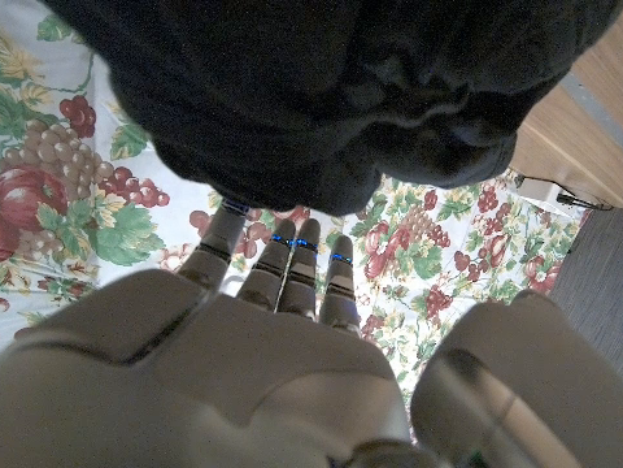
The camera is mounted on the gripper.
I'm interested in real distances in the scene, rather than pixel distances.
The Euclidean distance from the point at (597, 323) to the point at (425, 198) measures 60.1 inches.
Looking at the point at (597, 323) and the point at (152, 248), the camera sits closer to the point at (152, 248).
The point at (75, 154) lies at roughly 14.9 inches from the camera.
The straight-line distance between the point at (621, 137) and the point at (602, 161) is 4.5 inches.
